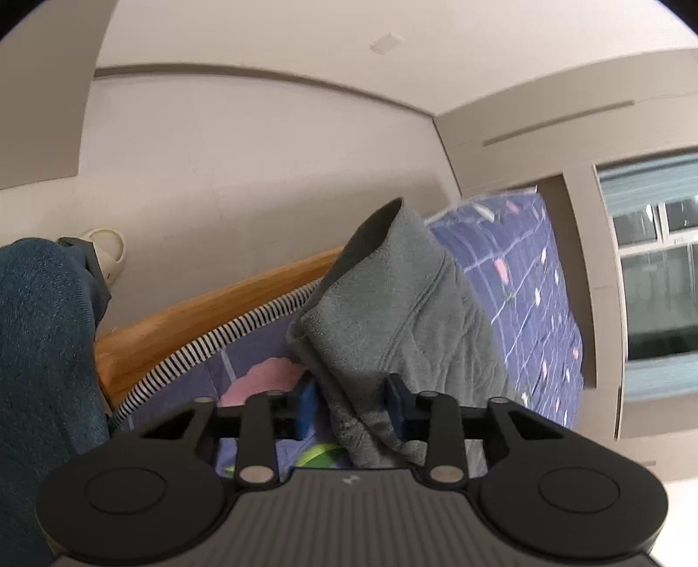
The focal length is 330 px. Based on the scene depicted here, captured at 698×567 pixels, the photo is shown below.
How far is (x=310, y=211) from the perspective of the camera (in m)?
0.942

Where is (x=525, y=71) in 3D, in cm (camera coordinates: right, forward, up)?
(87.2, 113.9, 116.5)

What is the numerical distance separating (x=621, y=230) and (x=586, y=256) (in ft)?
2.416

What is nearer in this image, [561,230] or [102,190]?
[102,190]

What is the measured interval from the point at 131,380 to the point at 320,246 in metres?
0.826

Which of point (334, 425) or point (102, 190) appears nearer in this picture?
point (334, 425)

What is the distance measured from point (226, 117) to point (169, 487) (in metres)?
0.929

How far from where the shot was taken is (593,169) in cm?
125.1

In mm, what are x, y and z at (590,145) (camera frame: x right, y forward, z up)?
(1250, 1197, 827)

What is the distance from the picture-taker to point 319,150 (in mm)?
986

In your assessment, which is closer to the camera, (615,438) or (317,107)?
(317,107)

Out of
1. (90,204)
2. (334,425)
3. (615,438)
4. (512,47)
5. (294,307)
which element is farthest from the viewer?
(615,438)

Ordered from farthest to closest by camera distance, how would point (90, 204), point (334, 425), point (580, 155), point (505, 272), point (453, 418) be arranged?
point (580, 155), point (90, 204), point (505, 272), point (334, 425), point (453, 418)

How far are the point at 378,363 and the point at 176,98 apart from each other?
86.5cm

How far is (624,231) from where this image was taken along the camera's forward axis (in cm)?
168.1

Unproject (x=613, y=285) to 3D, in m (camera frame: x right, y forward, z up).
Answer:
(1.472, 1.383, 0.096)

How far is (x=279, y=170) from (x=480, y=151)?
1.277 meters

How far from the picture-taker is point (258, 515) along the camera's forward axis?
47 millimetres

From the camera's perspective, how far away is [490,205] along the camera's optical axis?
1.743ft

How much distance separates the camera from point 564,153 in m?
1.311

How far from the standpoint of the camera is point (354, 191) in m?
1.095

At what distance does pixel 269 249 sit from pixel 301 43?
636 millimetres

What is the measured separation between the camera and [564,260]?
1662 millimetres
